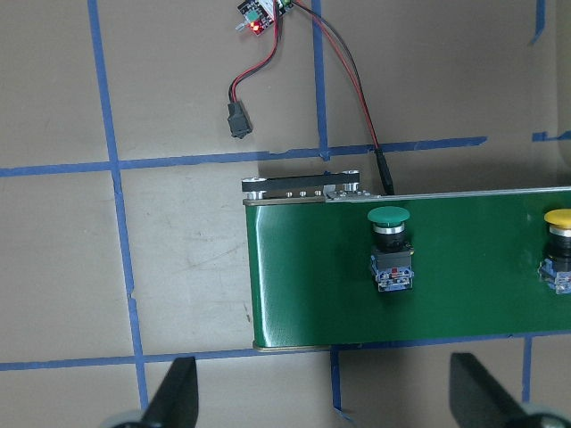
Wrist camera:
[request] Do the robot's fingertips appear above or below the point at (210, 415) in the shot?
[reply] above
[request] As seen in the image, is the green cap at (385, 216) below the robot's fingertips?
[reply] no
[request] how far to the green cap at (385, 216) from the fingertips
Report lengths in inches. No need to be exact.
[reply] 10 inches
